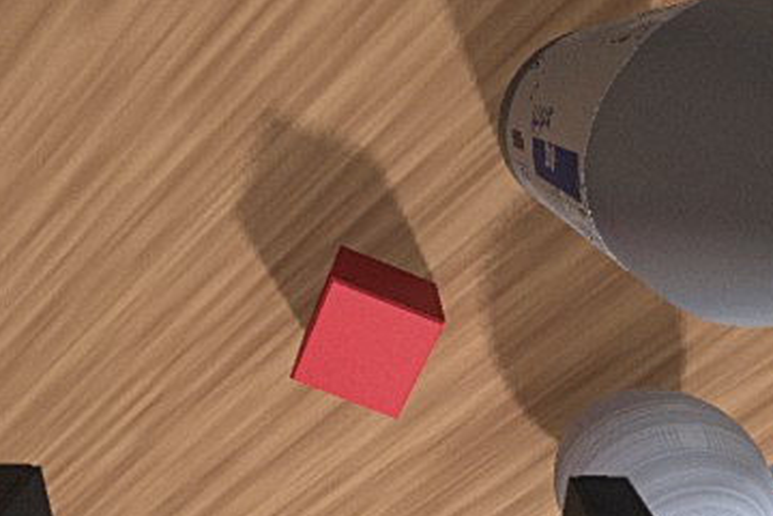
**Question:** How do I get my jaws over to the bottle? Need all three directions. (Unit: centimetres) Format: JSON Use signs: + is right and up and forward.
**Answer:** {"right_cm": 5.7, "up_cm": 6.2, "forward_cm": -0.3}

**Question:** How do I get my jaws over to the point at (41, 164)? Need all three directions. (Unit: centimetres) Format: JSON Count right and up and forward as positive.
**Answer:** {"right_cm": -10.0, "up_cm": 3.9, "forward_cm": 11.6}

**Question:** How do I get my jaws over to the point at (469, 226)? Need all three directions. (Unit: centimetres) Format: JSON Use signs: + is right and up and forward.
**Answer:** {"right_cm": 4.5, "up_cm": 1.9, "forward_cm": 11.2}

**Question:** Determine if the end effector, advanced 7.6 centimeters along its pointing direction, would still be short of the ball. Format: JSON
**Answer:** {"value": false}

**Question:** The cube is on the left or the right of the end effector? Format: JSON
**Answer:** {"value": "right"}

